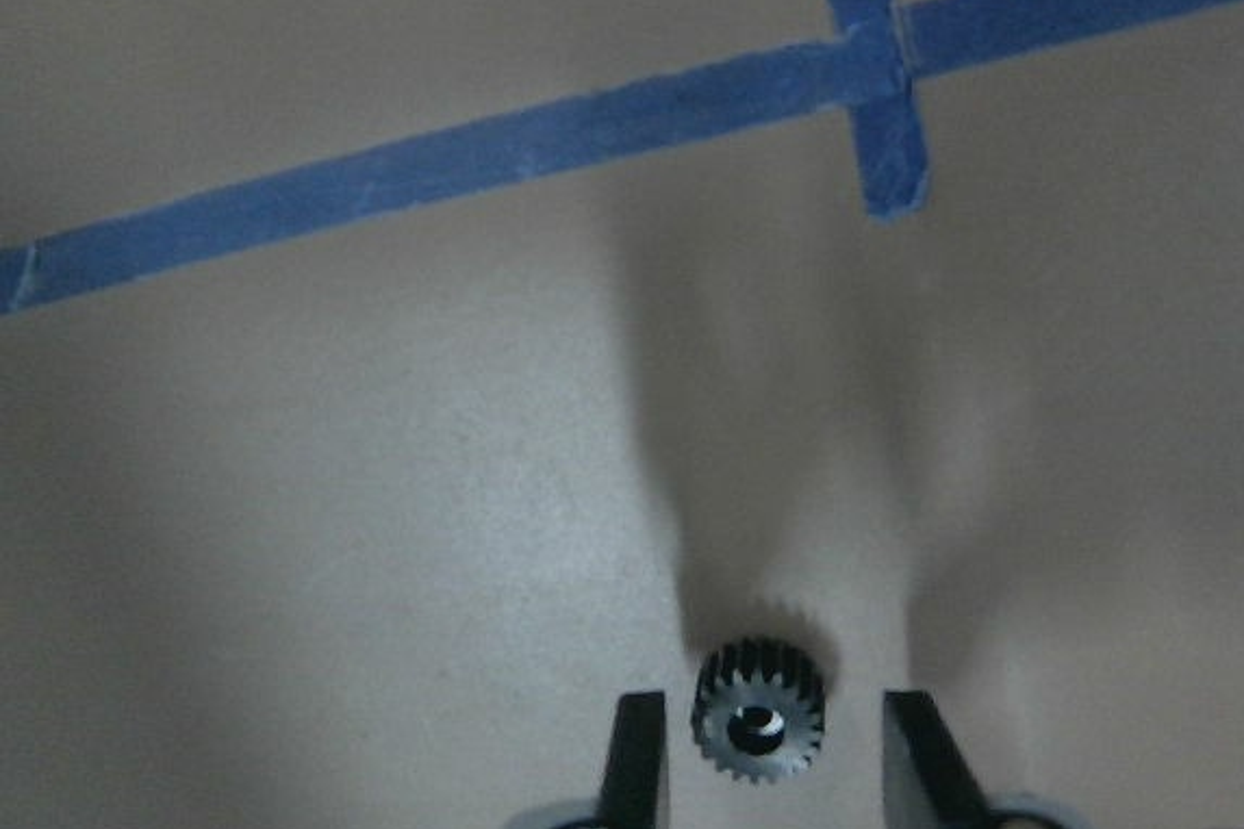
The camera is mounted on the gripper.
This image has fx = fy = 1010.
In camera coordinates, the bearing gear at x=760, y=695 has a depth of 15.9 centimetres.
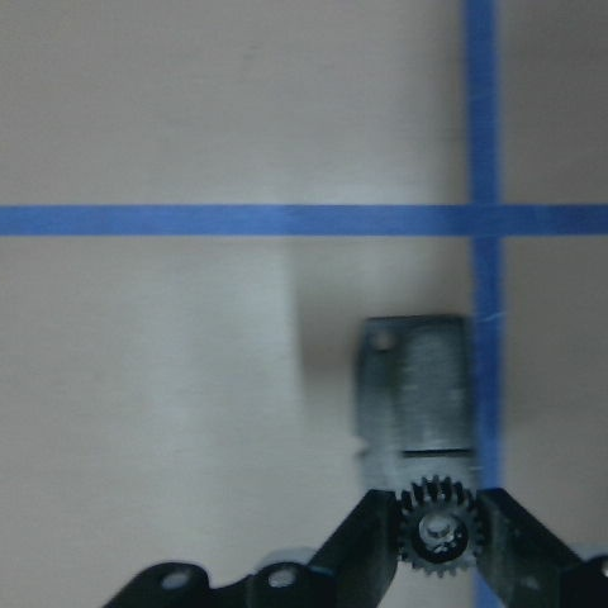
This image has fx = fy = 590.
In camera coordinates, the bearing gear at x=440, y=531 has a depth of 13.8 centimetres.
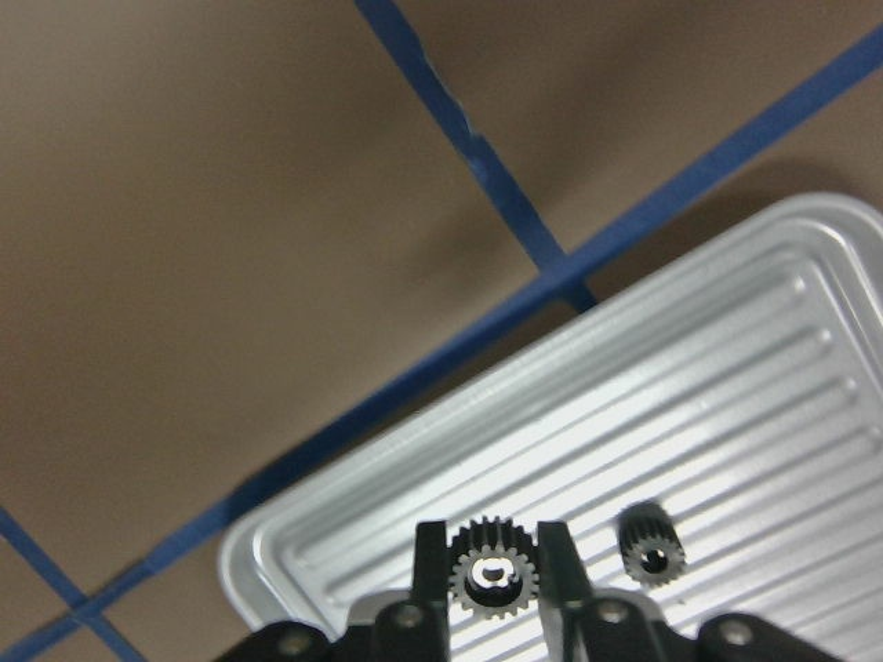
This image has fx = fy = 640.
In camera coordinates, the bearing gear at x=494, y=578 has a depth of 14.8 centimetres.
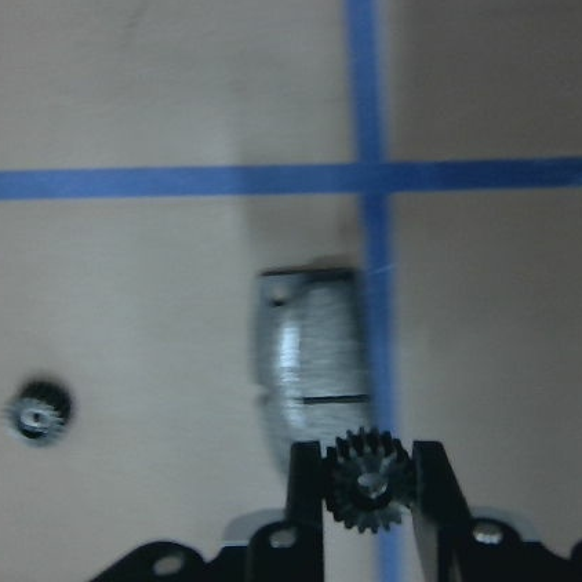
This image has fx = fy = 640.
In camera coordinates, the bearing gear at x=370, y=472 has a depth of 14.3 centimetres.
